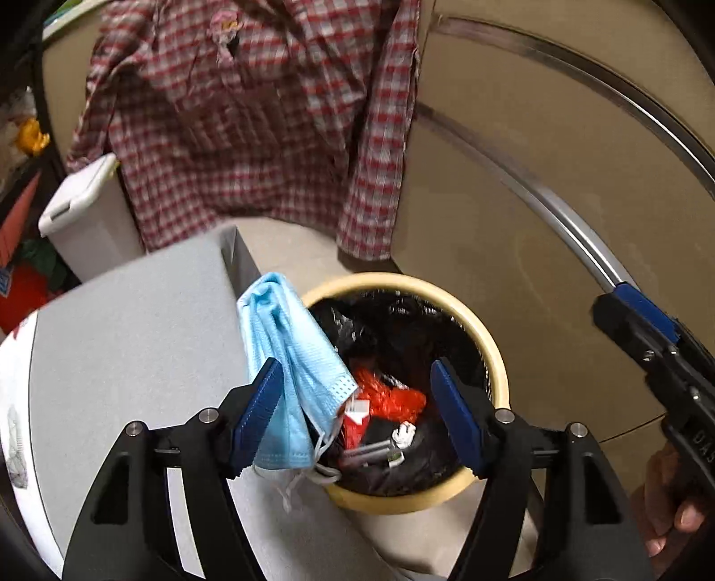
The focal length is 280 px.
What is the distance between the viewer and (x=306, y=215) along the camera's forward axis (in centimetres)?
76.1

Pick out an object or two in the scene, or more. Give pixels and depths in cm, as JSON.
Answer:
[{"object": "grey bench", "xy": [133, 335], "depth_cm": 22.1}]

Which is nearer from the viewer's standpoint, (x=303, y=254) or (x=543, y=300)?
(x=543, y=300)

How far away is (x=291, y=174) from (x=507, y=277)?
0.592 metres

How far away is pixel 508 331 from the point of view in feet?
1.211

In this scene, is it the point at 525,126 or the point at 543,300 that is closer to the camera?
the point at 525,126

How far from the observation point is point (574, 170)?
20.3 cm

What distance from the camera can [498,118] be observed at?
0.266 meters

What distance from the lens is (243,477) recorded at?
0.170 meters

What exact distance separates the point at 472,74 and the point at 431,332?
0.371 metres

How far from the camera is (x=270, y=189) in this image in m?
0.710

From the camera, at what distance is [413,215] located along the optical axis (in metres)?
0.503

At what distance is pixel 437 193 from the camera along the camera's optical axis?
0.423 m

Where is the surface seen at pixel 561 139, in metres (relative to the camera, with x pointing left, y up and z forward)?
(-0.220, 0.164, 0.202)

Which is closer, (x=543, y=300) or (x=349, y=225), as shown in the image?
(x=543, y=300)

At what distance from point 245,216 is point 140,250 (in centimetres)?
35.2

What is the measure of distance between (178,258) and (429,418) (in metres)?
0.431

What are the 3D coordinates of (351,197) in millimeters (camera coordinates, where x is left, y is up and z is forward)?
(14, 206, 584)
